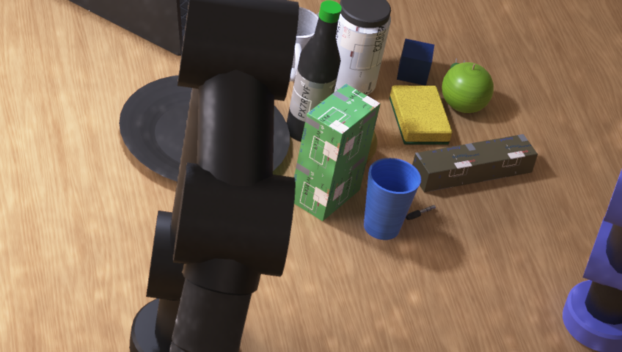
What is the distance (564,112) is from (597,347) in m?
0.51

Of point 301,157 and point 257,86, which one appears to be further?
point 301,157

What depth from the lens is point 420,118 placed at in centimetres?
287.9

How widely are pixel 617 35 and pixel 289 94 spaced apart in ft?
1.97

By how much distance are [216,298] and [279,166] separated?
0.76 meters

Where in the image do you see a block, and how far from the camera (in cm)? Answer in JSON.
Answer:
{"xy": [415, 61], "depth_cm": 295.4}

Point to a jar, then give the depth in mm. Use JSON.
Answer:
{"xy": [361, 42], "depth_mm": 2852}

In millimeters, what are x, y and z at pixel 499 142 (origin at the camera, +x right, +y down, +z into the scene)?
(279, -49, 2847)

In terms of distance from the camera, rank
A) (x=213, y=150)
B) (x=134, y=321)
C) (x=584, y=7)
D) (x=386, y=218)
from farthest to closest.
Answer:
1. (x=584, y=7)
2. (x=386, y=218)
3. (x=134, y=321)
4. (x=213, y=150)

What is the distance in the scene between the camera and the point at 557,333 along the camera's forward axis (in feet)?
8.61

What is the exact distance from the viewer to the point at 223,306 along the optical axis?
6.721 feet

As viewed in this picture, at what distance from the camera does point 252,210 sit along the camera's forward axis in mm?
2016

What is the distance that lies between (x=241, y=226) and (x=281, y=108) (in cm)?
88.5

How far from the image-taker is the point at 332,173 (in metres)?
2.65

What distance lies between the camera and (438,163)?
9.153ft

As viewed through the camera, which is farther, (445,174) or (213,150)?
(445,174)

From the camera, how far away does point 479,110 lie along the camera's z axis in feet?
9.62

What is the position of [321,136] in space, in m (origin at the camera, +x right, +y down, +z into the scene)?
(0.015, -0.054, 2.632)

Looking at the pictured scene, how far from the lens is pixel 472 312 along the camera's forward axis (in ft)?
8.62
